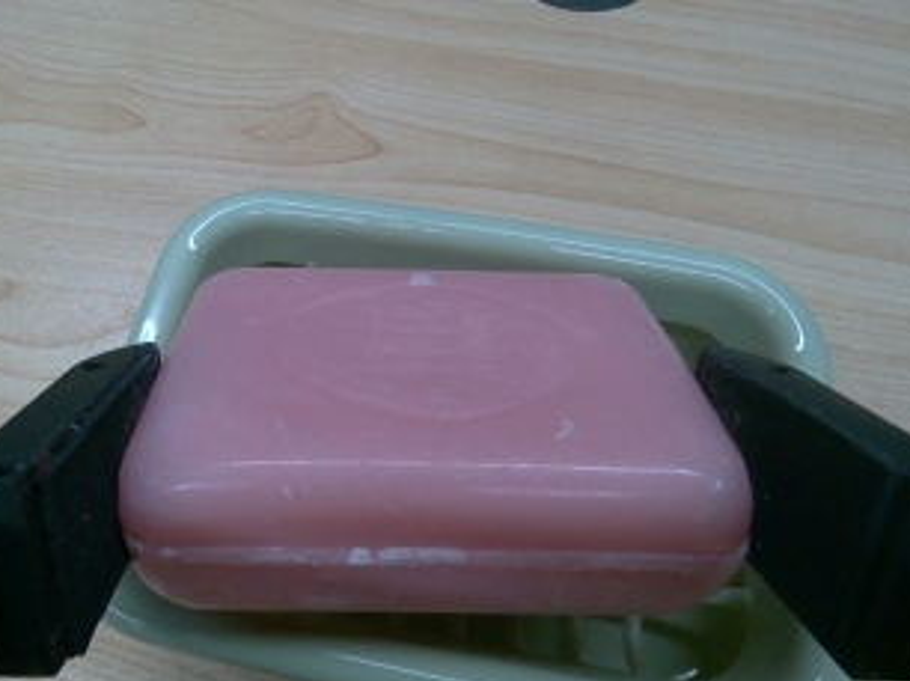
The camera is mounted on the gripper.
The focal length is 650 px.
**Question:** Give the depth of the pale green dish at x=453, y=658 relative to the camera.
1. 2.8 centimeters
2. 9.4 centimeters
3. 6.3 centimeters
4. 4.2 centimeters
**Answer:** 2

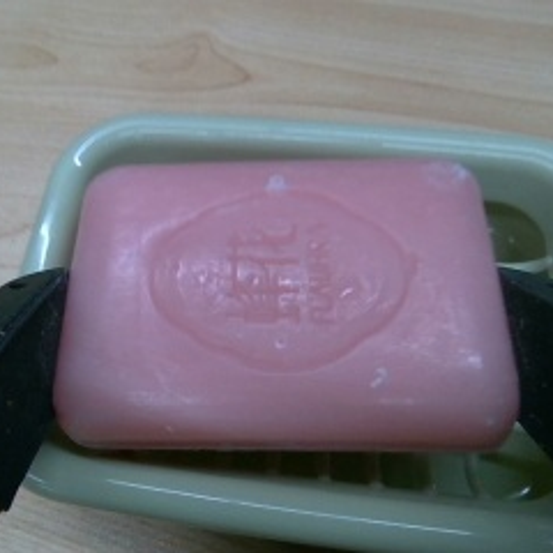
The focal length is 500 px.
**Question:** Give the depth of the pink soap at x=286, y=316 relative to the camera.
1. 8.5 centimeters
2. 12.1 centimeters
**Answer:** 1

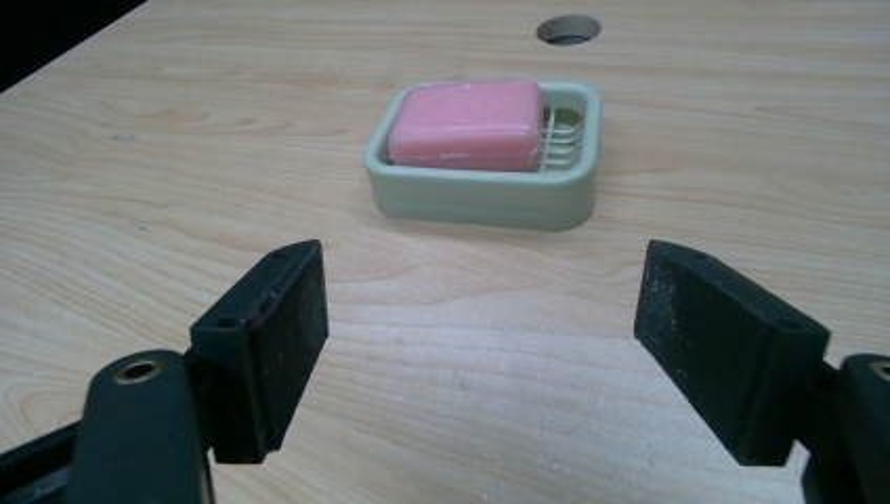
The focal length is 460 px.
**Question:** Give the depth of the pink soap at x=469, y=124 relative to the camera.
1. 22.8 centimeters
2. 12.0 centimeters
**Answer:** 1

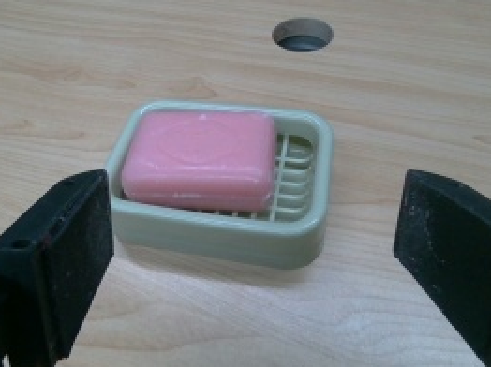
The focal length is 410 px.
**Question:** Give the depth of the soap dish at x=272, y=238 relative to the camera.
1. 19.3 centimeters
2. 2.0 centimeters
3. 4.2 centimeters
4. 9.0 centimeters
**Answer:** 1

